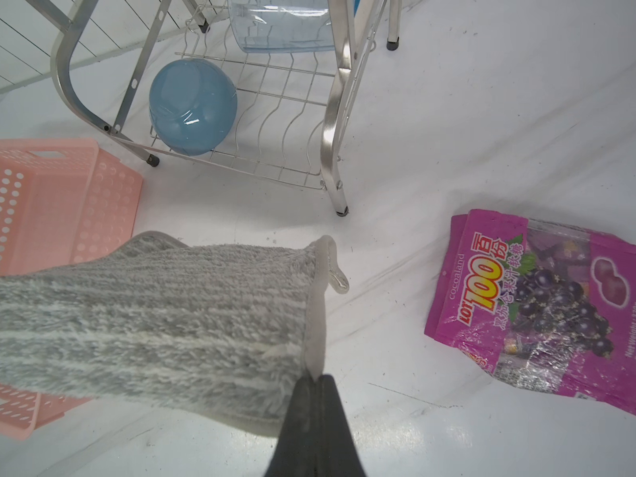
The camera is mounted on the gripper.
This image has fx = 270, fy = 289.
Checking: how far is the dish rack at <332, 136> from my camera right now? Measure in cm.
roughly 20.7 cm
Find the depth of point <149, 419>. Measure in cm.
roughly 34.8 cm
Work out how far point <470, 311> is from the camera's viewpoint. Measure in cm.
roughly 25.0 cm
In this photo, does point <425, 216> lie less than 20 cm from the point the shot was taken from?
no
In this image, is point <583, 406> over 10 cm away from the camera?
yes
